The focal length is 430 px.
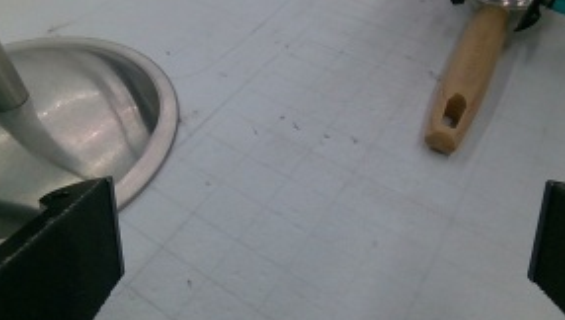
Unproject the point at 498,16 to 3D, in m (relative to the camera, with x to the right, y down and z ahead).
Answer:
(0.136, -0.090, 0.270)

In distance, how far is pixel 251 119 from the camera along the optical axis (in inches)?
8.85

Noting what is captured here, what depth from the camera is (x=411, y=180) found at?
0.20 m

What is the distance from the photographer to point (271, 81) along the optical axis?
24.6cm

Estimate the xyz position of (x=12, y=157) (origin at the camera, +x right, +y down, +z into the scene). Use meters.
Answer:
(-0.124, -0.001, 0.196)

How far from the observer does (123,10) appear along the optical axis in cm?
28.8

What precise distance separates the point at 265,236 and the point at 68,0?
0.745 feet

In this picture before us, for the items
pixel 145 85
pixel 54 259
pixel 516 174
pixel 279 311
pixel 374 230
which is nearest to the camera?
pixel 54 259

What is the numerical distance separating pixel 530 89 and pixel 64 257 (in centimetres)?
26.5

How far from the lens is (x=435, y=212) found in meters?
0.19

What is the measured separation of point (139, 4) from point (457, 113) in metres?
0.22

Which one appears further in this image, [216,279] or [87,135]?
[87,135]

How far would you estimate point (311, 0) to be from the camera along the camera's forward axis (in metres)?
0.31

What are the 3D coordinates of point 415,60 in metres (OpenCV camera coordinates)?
(0.083, -0.062, 0.267)

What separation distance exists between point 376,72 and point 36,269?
0.739ft

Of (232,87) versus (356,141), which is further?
(232,87)

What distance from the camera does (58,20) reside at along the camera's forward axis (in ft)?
0.91

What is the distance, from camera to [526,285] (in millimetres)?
170

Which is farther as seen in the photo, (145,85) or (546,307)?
(145,85)

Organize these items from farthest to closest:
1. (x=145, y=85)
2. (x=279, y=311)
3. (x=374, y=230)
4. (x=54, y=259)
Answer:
1. (x=145, y=85)
2. (x=374, y=230)
3. (x=279, y=311)
4. (x=54, y=259)

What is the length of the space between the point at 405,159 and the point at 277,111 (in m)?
0.07

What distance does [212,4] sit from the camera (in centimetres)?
29.9
